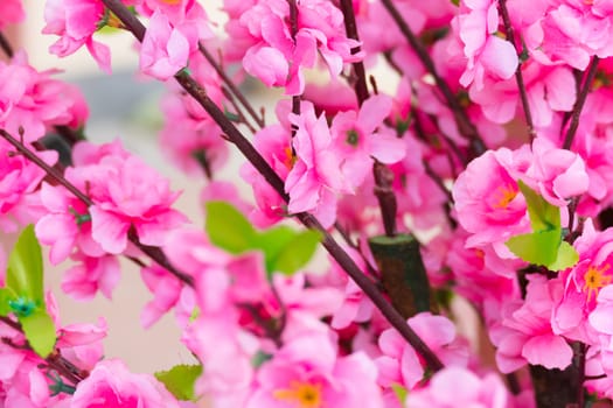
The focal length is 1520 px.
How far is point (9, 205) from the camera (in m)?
0.671
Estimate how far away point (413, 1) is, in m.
0.789
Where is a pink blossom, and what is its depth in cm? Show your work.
Position in the image: (314, 169)
Opposite edges: (310, 107), (325, 226)
Span in the image = √((325 - 310)² + (226 - 107)²) = 120 px
Real span ≈ 4.6 cm
Depth = focal length × real span / span in the image = 1520 × 4.6 / 120 = 58.3 cm
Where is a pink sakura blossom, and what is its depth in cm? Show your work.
Position in the image: (278, 162)
Opposite edges: (260, 226), (283, 102)
Span in the image = √((283 - 260)² + (226 - 102)²) = 126 px
Real span ≈ 5.1 cm
Depth = focal length × real span / span in the image = 1520 × 5.1 / 126 = 61.5 cm
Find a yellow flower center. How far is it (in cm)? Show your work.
Position in the image: (596, 280)
Opposite edges: (587, 301), (606, 264)
Span in the image = √((606 - 587)² + (301 - 264)²) = 42 px
Real span ≈ 1.7 cm
Depth = focal length × real span / span in the image = 1520 × 1.7 / 42 = 61.5 cm
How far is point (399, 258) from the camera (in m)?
0.680
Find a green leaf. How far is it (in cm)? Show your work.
Position in the image: (26, 267)
Opposite edges: (25, 229), (28, 299)
Span in the image = √((28 - 25)² + (299 - 229)²) = 70 px
Real span ≈ 2.7 cm
Depth = focal length × real span / span in the image = 1520 × 2.7 / 70 = 58.6 cm
